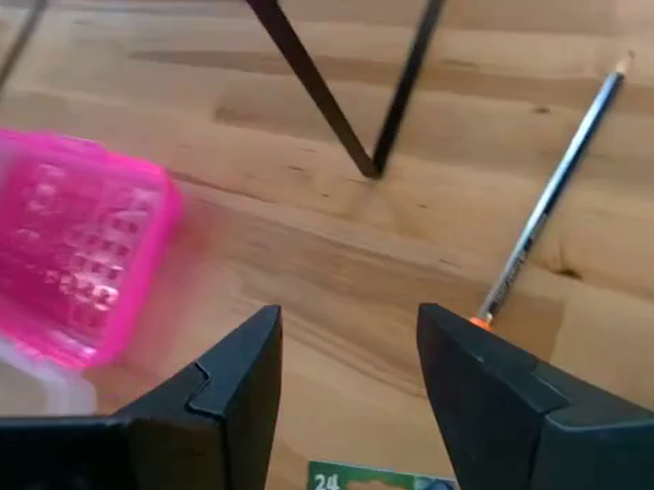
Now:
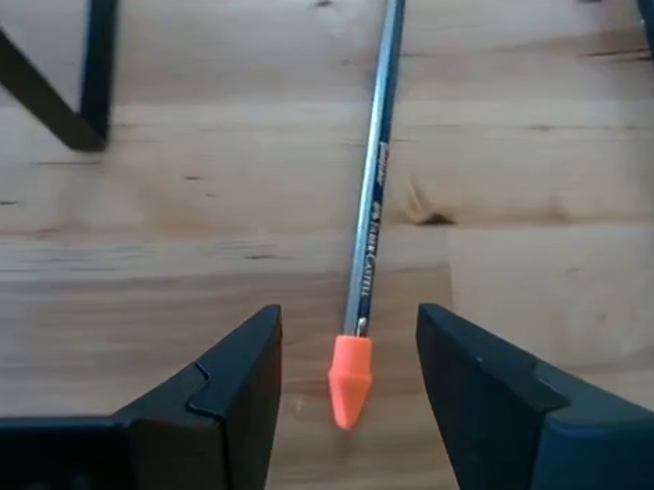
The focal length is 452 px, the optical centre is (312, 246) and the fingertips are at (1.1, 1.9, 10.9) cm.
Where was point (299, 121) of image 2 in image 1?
[497, 186]
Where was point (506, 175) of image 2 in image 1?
[637, 257]
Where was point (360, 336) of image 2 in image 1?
[484, 324]
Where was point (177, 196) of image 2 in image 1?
[410, 215]
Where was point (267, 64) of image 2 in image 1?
[490, 146]
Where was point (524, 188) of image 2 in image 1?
[649, 270]
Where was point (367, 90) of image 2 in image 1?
[551, 175]
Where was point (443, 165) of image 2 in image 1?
[588, 239]
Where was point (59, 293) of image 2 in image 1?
[337, 248]
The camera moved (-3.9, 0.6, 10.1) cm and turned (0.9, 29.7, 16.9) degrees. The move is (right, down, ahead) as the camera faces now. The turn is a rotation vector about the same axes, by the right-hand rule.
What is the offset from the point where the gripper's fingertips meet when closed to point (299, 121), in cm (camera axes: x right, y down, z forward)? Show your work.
Same point in image 1: (497, 186)
Lens distortion: small
Without the rotation = (497, 186) rotated by (-0.9, -29.7, -16.9) degrees = (233, 182)
Shift in x = 233 - 299 = -66 px
Pixels from centre = 233 - 312 = -79 px
Depth = (focal length · move right - pixels from centre · move ahead) / shift = (452 · (-3.9) - (-79) · 10.1) / (-66) = (-1762.8 - (-797.9)) / (-66) = -964.9 / (-66) = 14.6 cm
Right of the camera = (x - centre x) · depth / focal length = (299 - 312) · 14.6 / 452 = -0.4 cm
Down from the camera = (y - centre y) · depth / focal length = (121 - 246) · 14.6 / 452 = -4.0 cm
From the fingertips = (right, down, depth) - fingertips = (-0.4, -4.0, 14.6) - (1.1, 1.9, 10.9) = (-1.5, -5.9, 3.7) cm
Between the fingers? no
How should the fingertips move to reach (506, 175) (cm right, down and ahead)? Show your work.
Same point in image 1: (637, 257)
Lens distortion: small
Without the rotation = (637, 257) rotated by (-0.9, -29.7, -16.9) degrees = (355, 215)
Shift in x = 355 - 506 = -151 px
Pixels from centre = 355 - 312 = 43 px
Depth = (focal length · move right - pixels from centre · move ahead) / shift = (452 · (-3.9) - 43 · 10.1) / (-151) = (-1762.8 - 434.3) / (-151) = -2197.1 / (-151) = 14.6 cm
Right of the camera = (x - centre x) · depth / focal length = (506 - 312) · 14.6 / 452 = 6.3 cm
Down from the camera = (y - centre y) · depth / focal length = (175 - 246) · 14.6 / 452 = -2.3 cm
From the fingertips = (right, down, depth) - fingertips = (6.3, -2.3, 14.6) - (1.1, 1.9, 10.9) = (5.2, -4.2, 3.7) cm
Between the fingers? no
